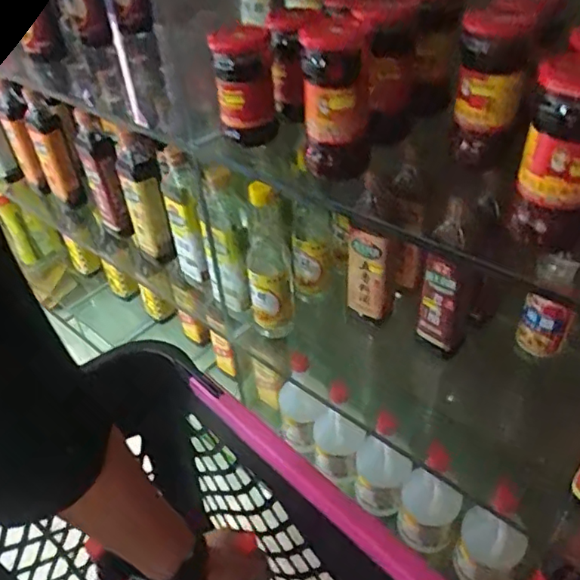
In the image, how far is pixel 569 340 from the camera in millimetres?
701

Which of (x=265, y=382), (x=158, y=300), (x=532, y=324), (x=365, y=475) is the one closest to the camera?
(x=532, y=324)

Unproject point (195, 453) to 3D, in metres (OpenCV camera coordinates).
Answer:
(-0.131, 0.226, 0.759)

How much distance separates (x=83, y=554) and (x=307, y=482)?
44.4 cm

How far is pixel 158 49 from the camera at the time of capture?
0.96 m

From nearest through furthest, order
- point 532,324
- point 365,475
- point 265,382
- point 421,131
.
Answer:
point 421,131 < point 532,324 < point 365,475 < point 265,382

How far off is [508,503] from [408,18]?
2.340 ft

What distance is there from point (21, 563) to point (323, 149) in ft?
2.15

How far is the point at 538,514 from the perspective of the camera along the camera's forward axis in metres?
0.84

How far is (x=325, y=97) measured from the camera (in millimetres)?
477

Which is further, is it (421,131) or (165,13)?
(165,13)

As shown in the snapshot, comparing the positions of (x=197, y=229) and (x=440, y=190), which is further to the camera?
(x=197, y=229)

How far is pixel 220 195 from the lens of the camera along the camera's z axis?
746mm

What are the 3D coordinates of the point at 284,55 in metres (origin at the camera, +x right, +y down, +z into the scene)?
(-0.006, -0.249, 0.583)

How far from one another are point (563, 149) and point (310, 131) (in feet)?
0.75

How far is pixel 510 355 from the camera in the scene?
2.456ft

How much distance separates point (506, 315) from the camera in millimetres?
729

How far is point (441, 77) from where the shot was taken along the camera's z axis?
53.4 cm

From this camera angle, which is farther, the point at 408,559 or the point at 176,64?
the point at 176,64

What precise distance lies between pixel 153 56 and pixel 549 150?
78.6 cm

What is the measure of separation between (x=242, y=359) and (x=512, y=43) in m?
0.75

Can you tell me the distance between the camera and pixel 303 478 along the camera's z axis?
543mm

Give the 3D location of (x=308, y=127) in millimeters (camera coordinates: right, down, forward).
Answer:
(18, -155, 523)
